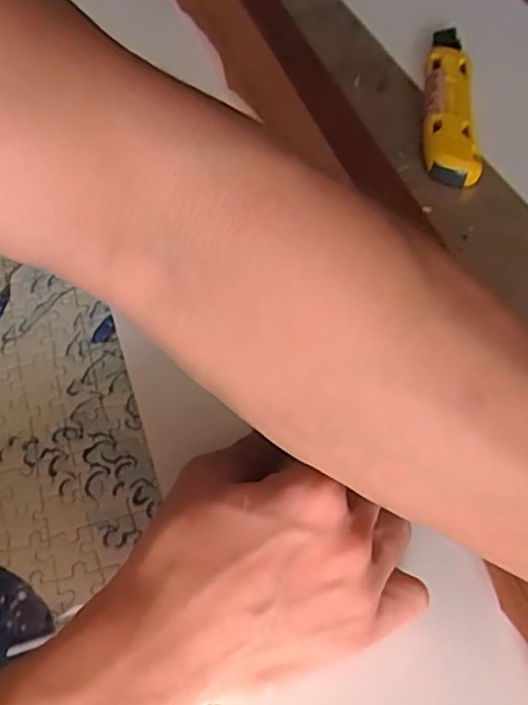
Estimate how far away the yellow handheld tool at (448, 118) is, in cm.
43.8
